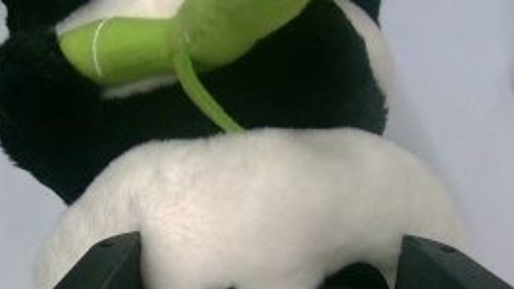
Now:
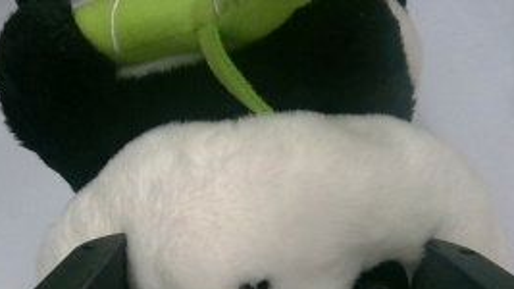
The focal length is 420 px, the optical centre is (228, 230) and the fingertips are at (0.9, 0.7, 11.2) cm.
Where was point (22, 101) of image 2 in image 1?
[14, 125]
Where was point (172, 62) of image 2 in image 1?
[152, 83]
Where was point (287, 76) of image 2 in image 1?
[258, 94]
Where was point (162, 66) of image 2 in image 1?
[143, 87]
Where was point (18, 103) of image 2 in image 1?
[10, 127]
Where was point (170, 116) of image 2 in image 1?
[152, 134]
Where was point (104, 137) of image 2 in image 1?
[91, 156]
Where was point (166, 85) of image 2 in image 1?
[147, 105]
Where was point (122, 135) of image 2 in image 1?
[107, 153]
